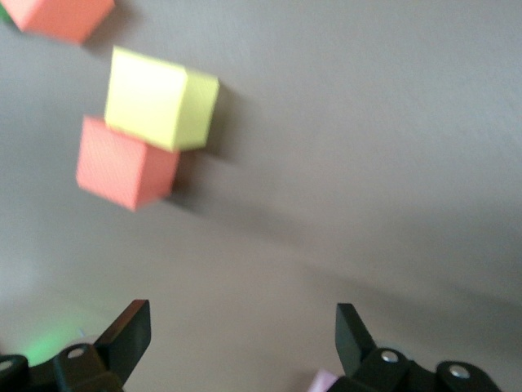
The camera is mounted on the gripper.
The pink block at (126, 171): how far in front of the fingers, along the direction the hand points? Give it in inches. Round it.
4

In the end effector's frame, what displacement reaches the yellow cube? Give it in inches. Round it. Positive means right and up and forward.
(-3, +5, +3)

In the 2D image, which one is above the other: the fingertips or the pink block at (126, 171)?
the pink block at (126, 171)

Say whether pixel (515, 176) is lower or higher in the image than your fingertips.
higher

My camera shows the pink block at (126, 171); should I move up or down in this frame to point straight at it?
up

